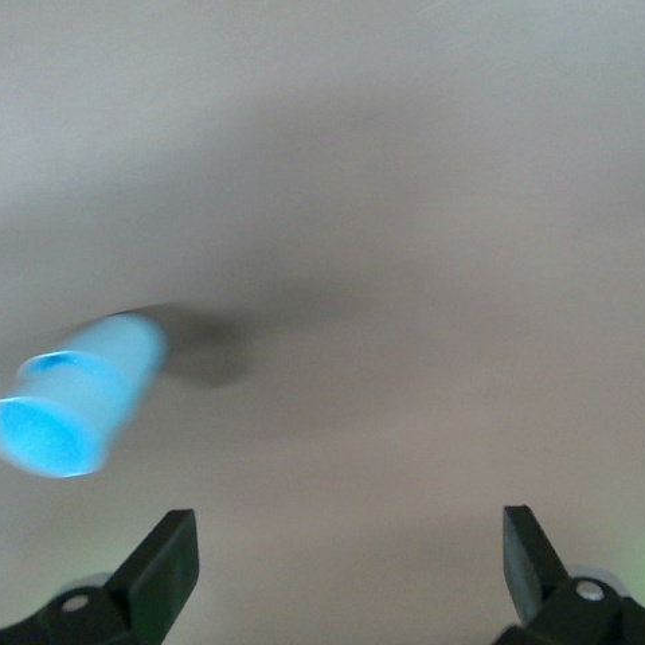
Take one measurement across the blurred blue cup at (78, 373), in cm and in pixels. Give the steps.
Real size ~ 13.1 cm
Opposite edges: (22, 468), (113, 316)
Size in the image = sqrt((113 - 22)**2 + (468 - 316)**2) = 177 px
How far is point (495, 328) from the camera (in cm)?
43.1
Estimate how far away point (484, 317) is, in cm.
42.7
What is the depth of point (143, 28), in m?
0.344
